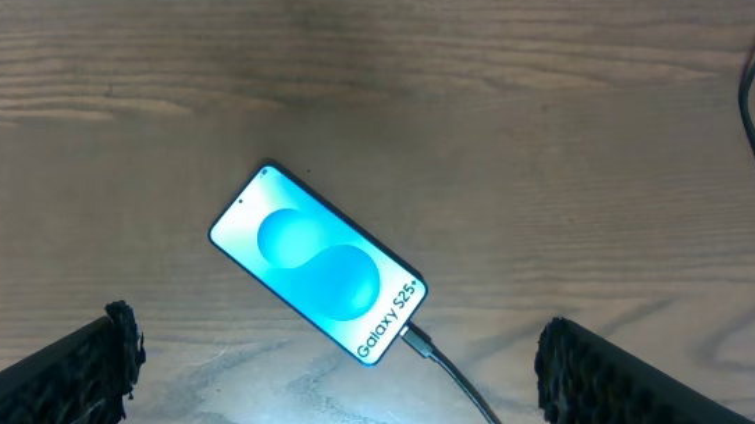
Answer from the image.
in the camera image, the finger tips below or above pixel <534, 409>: Above.
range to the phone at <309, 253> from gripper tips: 24.0 centimeters.
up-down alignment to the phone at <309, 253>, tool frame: Down by 12.0 centimeters.
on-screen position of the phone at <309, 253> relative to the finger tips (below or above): Above.
